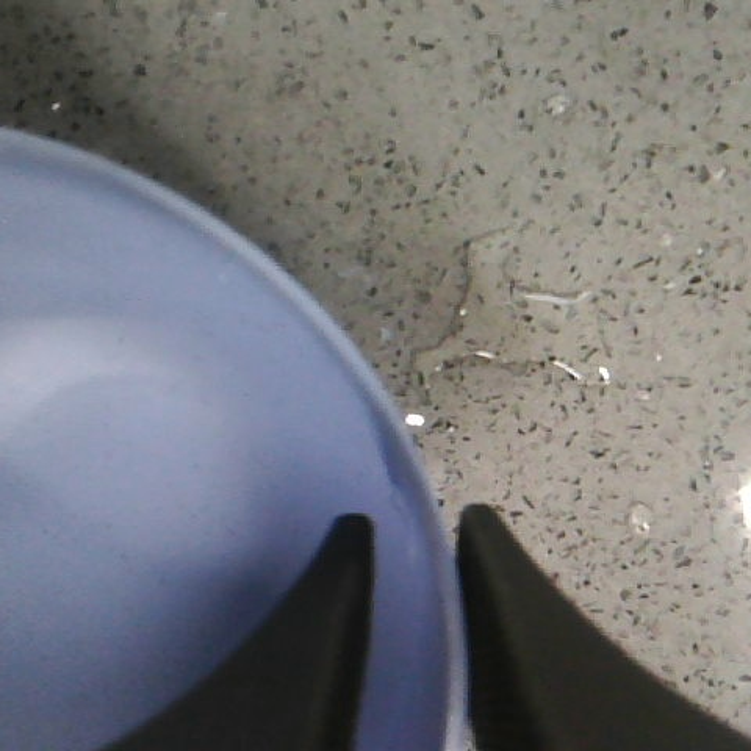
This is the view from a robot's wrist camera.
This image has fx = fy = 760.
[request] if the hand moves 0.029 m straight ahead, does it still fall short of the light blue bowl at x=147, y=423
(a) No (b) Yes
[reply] (b)
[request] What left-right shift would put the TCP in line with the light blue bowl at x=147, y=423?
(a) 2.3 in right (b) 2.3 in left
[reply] (b)
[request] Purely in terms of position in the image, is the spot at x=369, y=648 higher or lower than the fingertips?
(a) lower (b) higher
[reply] (a)
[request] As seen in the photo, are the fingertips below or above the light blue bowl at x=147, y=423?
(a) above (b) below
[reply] (b)
